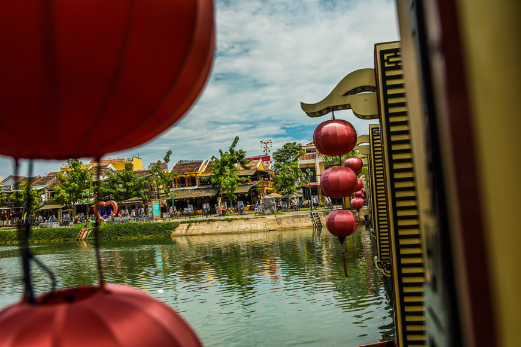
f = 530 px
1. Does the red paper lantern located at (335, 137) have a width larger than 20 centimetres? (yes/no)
yes
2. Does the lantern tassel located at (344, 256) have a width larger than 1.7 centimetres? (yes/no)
yes
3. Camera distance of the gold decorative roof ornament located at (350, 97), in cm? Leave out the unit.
426.5
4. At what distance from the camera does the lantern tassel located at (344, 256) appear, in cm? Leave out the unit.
486.3
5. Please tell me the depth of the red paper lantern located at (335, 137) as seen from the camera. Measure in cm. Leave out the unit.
453.7
